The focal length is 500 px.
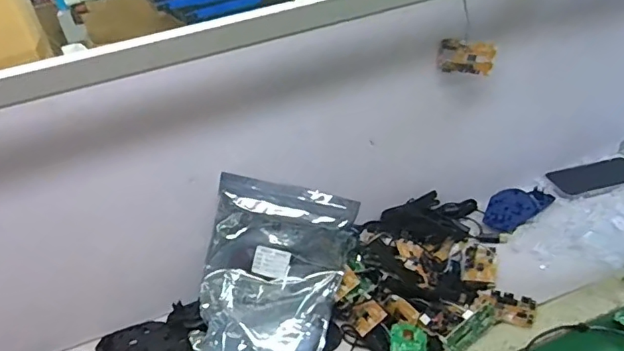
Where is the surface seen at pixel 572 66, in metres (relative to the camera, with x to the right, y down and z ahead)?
(0.453, -0.190, 0.866)

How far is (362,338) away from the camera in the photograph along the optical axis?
26.22 inches

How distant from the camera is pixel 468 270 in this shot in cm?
75.6

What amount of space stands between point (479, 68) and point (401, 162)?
187 mm

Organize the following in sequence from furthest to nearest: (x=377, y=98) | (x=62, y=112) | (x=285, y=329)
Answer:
1. (x=377, y=98)
2. (x=285, y=329)
3. (x=62, y=112)

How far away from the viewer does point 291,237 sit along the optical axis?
0.722 metres

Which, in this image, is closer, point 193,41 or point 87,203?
point 193,41

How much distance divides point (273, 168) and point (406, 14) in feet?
0.932

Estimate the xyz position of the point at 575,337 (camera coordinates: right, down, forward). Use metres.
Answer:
(0.340, 0.209, 0.643)

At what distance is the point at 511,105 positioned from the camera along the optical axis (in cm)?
86.8

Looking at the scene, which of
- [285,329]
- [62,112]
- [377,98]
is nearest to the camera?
[62,112]

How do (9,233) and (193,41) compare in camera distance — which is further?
(9,233)

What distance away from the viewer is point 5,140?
0.596 meters

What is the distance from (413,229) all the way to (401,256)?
0.093 metres

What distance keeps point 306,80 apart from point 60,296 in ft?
1.603

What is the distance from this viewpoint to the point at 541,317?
66.5cm

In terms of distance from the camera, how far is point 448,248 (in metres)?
0.801

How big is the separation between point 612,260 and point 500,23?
0.389m

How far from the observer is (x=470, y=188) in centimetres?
88.7

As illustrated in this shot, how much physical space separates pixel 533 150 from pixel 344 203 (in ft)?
1.410

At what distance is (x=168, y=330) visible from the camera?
73.6 cm

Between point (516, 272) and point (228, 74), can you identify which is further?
point (516, 272)

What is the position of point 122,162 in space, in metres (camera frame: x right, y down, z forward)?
(-0.250, -0.017, 0.665)
